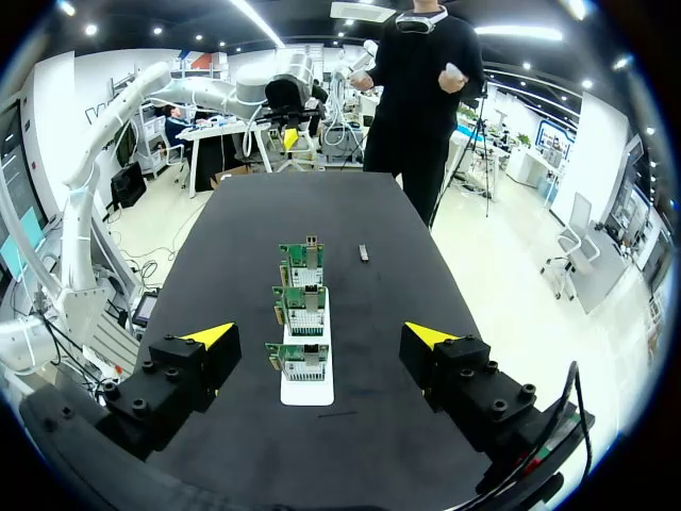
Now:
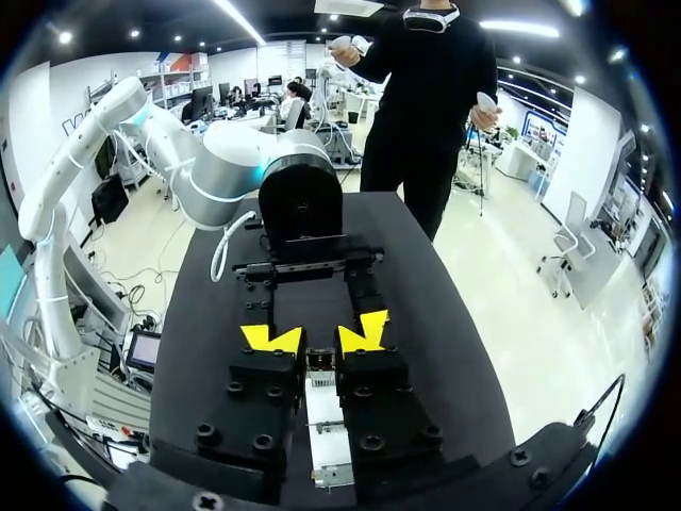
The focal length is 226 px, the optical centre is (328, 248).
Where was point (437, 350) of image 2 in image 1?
[412, 289]
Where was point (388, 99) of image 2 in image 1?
[386, 92]
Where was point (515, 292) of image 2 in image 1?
[517, 290]
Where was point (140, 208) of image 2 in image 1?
[158, 195]
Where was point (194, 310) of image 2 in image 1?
[204, 248]
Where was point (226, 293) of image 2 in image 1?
[233, 236]
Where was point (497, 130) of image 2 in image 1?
[505, 133]
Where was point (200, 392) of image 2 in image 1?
[195, 308]
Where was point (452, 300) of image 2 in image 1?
[431, 253]
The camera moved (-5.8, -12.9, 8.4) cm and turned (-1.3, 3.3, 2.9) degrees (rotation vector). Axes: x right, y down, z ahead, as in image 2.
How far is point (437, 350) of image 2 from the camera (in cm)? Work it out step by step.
Same point in image 1: (412, 289)
Lens distortion: too large to triangulate
Estimated depth ~ 36.2 cm
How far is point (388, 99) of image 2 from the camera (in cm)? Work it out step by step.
Same point in image 1: (386, 92)
Lens distortion: too large to triangulate
Estimated depth ~ 74.1 cm
